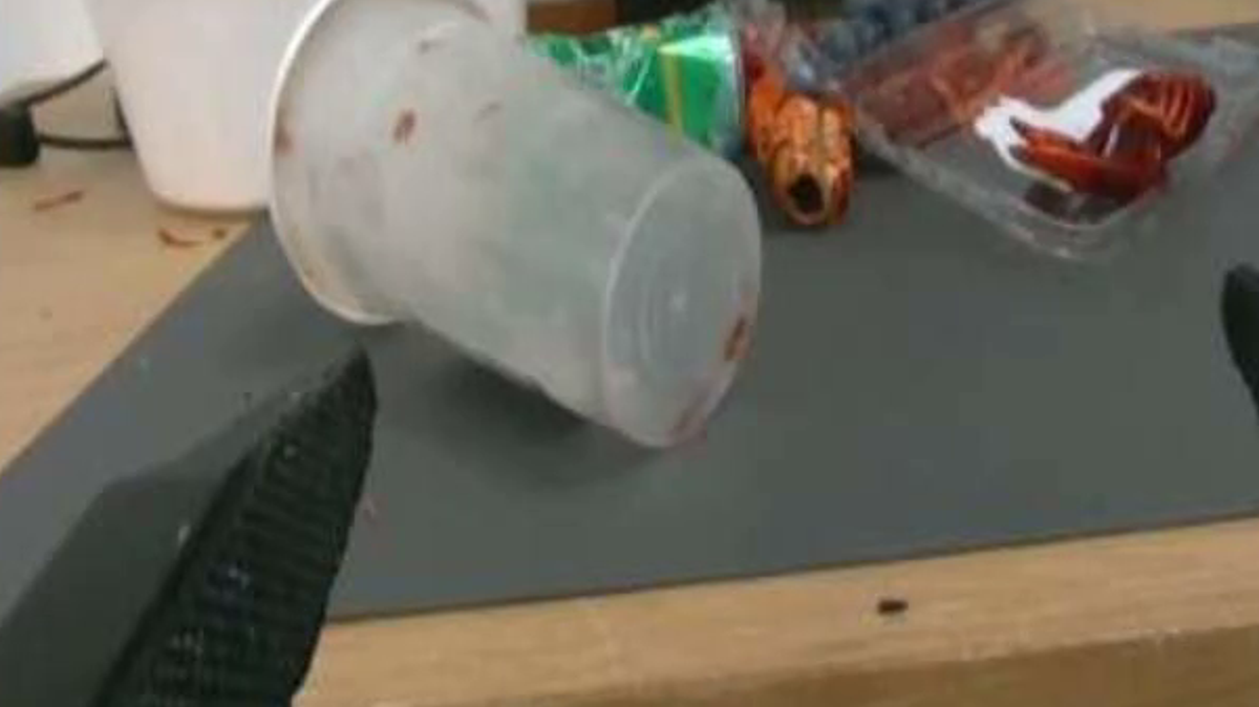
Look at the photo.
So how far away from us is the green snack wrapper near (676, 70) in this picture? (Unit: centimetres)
Roughly 40.8 centimetres.
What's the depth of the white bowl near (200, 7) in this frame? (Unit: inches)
Roughly 16.6 inches.
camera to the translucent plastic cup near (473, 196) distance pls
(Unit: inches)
Roughly 10.2 inches.
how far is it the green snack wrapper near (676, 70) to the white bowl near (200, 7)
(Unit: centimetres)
Roughly 19.9 centimetres.
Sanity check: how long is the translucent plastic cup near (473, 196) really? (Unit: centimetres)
Roughly 15.1 centimetres.
